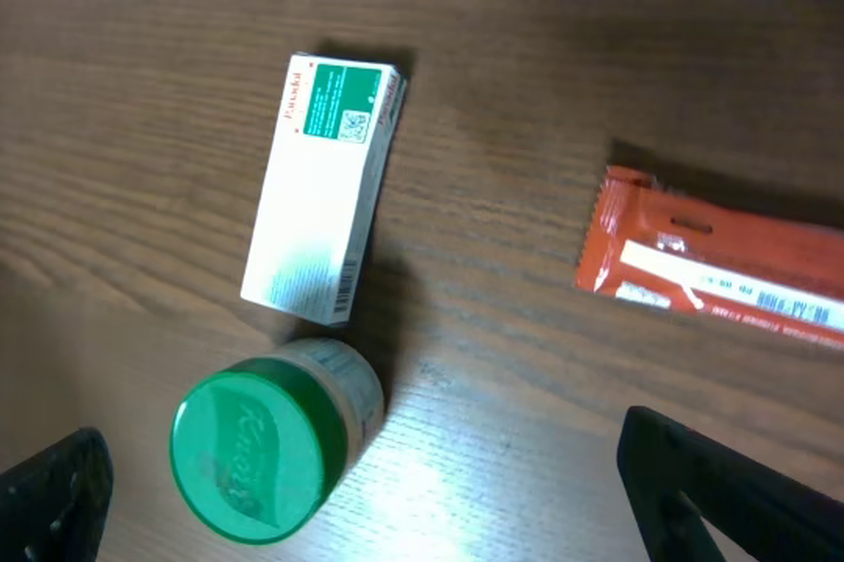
The width of the green lid is 67 millimeters.
The true width of the box at [341, 103] is 53 millimeters.
Measured along its longest side, the box at [341, 103] is about 118 millimeters.
The depth of the green lid is 183 millimeters.
